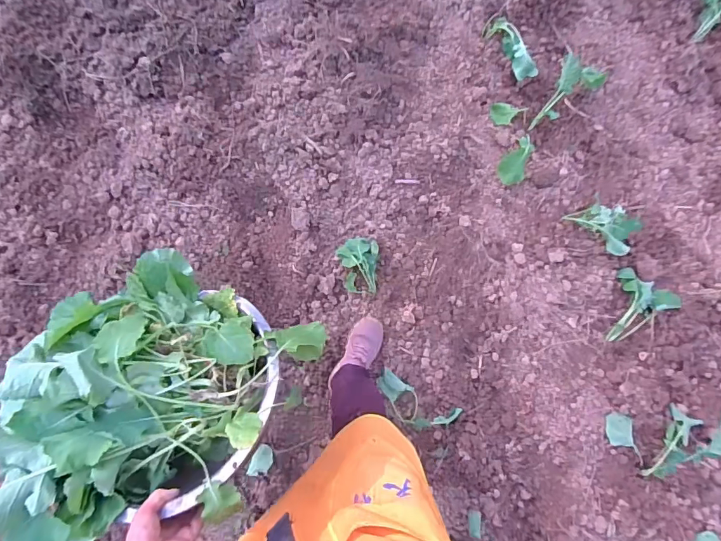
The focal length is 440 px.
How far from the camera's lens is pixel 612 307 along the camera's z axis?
4.258 feet

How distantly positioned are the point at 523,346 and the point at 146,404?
3.414ft

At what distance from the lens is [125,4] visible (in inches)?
59.91

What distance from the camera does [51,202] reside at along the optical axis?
55.62 inches

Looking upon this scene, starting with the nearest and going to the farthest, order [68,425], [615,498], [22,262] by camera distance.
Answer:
[68,425] → [615,498] → [22,262]

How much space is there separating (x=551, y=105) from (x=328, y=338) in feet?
3.238

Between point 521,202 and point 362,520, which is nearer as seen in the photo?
point 362,520

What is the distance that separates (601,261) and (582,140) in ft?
1.392

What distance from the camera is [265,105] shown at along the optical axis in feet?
4.695

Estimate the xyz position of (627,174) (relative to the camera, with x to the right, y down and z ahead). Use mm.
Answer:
(862, -309, 1424)

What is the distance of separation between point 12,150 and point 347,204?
1115mm

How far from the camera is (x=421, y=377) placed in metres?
1.283

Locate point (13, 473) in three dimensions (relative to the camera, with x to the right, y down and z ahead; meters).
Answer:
(-0.458, 0.267, 0.581)

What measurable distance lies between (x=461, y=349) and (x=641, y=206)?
0.745 m

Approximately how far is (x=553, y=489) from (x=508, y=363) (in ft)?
1.177

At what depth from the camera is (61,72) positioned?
1.475 meters

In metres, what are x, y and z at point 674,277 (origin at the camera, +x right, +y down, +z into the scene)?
(0.953, 0.022, 1.336)

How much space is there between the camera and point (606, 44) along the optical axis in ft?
4.939

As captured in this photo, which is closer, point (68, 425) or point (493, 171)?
point (68, 425)

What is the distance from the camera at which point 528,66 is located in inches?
53.73

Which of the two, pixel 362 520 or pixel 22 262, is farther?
pixel 22 262

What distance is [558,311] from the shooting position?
4.207 feet

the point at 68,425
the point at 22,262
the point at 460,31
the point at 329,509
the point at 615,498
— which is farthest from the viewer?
the point at 460,31
